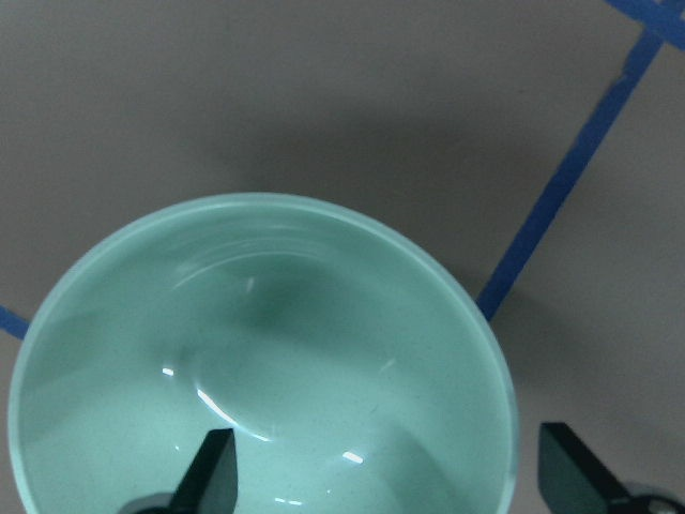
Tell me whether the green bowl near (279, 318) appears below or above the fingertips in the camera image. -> Above.
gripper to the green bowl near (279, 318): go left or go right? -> Left.
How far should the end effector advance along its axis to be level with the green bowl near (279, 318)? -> Approximately 0.038 meters.
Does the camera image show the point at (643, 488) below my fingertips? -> Yes.
